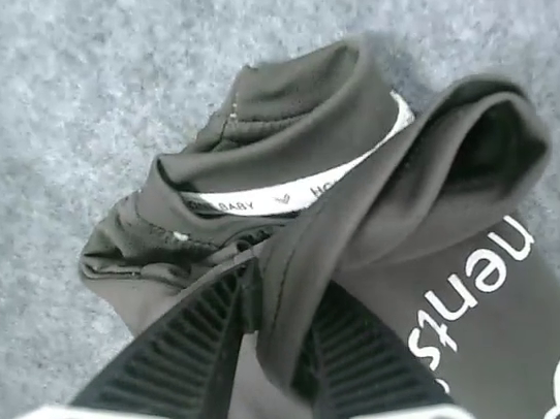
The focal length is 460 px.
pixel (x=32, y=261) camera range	17 cm
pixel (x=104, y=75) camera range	15 cm
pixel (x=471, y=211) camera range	12 cm
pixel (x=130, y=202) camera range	15 cm
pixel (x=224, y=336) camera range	10 cm
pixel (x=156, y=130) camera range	15 cm
